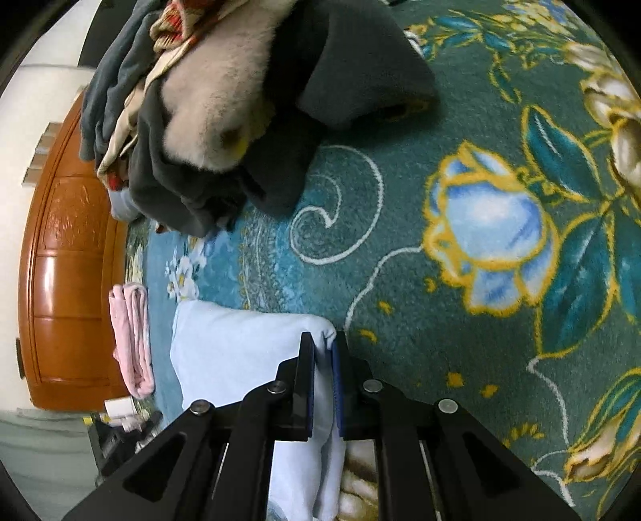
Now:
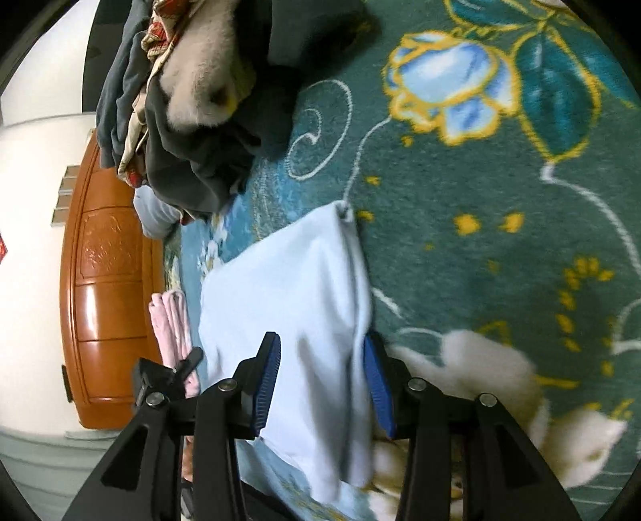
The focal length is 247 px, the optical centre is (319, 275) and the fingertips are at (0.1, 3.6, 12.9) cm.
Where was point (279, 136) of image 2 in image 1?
[287, 198]
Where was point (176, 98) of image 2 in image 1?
[178, 124]
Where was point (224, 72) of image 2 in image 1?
[244, 112]
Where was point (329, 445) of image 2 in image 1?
[305, 496]
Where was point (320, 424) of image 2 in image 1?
[298, 480]
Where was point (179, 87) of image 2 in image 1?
[185, 112]
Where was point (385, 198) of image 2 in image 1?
[393, 331]
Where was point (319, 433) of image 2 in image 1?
[297, 487]
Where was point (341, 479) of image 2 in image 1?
[312, 516]
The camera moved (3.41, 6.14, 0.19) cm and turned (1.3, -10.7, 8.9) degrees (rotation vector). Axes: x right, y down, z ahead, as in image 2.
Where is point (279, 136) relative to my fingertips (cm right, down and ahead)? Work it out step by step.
Match in image 1: (287, 198)
Lens distortion: too large to triangulate
Depth ≈ 17.8 cm
Right of the camera ≈ -3.4 cm
Down from the camera ≈ -11.3 cm
From the fingertips = (right, down, depth) − fingertips = (-3.4, -11.3, 17.8) − (0.1, 3.6, 12.9) = (-3.5, -14.9, 4.9) cm
Between the fingers? no
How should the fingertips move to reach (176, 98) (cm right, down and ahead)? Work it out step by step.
Match in image 1: (178, 124)
Lens distortion: too large to triangulate
Depth ≈ 13.4 cm
Right of the camera ≈ -11.5 cm
Down from the camera ≈ -14.1 cm
From the fingertips = (right, down, depth) − fingertips = (-11.5, -14.1, 13.4) − (0.1, 3.6, 12.9) = (-11.6, -17.7, 0.5) cm
Between the fingers? no
